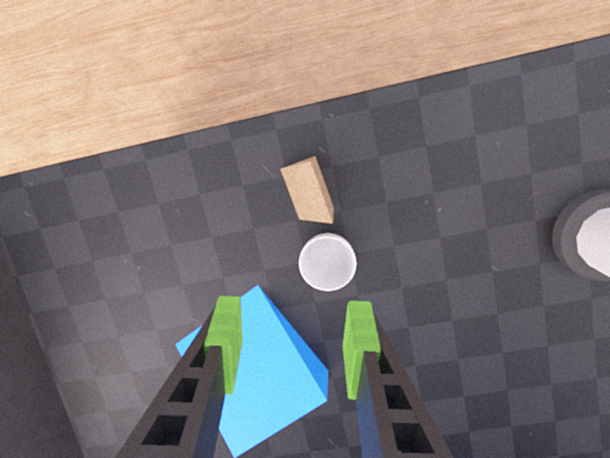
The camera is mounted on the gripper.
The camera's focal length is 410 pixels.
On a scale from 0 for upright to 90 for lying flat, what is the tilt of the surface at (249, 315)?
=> 67°
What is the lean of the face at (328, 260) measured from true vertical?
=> 90°
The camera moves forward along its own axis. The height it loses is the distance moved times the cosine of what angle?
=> 14°
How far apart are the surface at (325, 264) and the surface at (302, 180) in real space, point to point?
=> 0.106 m
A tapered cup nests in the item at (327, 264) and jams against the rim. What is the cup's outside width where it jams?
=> 0.053 m
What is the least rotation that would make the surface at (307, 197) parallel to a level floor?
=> 63°
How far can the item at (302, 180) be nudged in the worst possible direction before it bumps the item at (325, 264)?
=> 0.017 m
